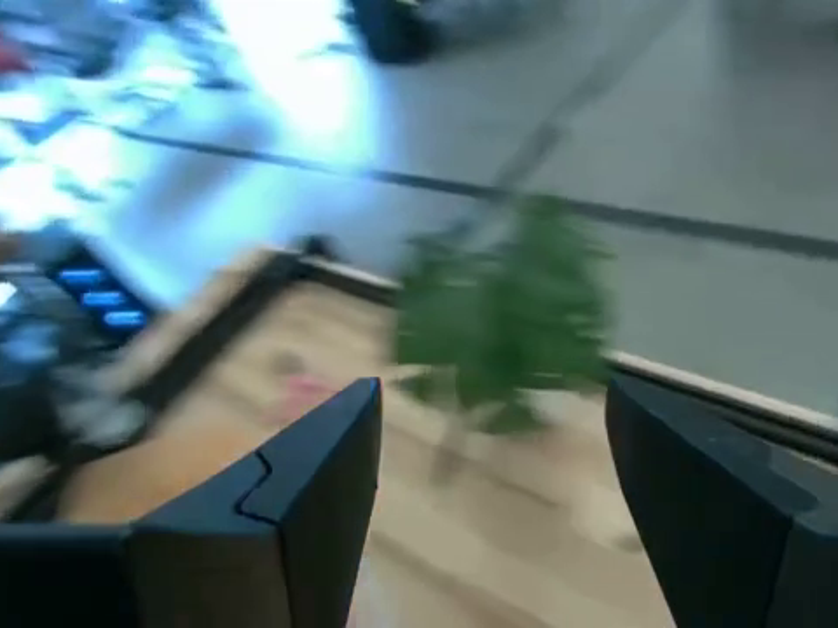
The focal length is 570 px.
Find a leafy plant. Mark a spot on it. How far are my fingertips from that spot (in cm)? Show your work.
Where the fingertips would meet: pixel (506, 407), depth: about 10.9 cm
Leafy plant: pixel (501, 321), depth: about 38.1 cm
Ahead = object depth - fingertip depth = 38.1 - 10.9 = 27.2 cm
Right of the fingertips: about 2.3 cm
Down from the fingertips: about -1.1 cm
Total distance = sqrt(ahead^2 + right^2 + down^2) = sqrt(27.2^2 + 2.3^2 + (-1.1)^2) = 27.3 cm
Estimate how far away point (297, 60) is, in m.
4.46
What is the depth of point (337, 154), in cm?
311.5
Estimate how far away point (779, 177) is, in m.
1.93
